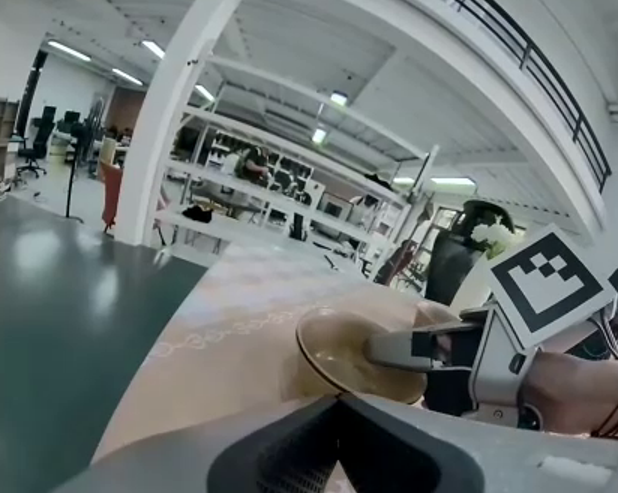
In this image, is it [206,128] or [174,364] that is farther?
[206,128]

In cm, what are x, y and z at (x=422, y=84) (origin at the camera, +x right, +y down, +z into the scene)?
(120.2, -187.6, 213.3)

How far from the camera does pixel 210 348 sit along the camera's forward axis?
7.18 inches

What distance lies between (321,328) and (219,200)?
3.244 m

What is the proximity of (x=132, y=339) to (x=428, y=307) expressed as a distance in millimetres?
1251

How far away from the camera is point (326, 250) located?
94.95 inches

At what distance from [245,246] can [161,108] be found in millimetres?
1665

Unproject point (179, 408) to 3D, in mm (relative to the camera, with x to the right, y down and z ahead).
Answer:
(-90, 104, 119)

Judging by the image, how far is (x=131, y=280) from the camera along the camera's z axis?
4.263ft

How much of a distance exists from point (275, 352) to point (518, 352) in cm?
19.9

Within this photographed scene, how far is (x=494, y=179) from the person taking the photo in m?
3.063

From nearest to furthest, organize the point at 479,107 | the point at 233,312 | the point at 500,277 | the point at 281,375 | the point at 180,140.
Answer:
1. the point at 500,277
2. the point at 281,375
3. the point at 233,312
4. the point at 479,107
5. the point at 180,140

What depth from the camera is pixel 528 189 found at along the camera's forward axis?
2594mm

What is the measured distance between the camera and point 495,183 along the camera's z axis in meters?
3.155

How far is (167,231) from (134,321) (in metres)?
1.972

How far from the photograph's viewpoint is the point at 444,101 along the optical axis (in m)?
2.183

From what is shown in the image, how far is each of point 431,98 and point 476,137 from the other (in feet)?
2.752

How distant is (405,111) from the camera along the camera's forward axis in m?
2.872

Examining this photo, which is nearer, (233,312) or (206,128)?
(233,312)

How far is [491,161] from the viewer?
8.064 feet

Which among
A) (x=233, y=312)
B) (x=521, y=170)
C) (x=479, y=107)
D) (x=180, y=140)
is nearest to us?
(x=233, y=312)

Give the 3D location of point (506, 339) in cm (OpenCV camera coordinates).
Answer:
(11.2, 5.1, 9.4)

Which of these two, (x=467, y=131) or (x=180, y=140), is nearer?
(x=467, y=131)
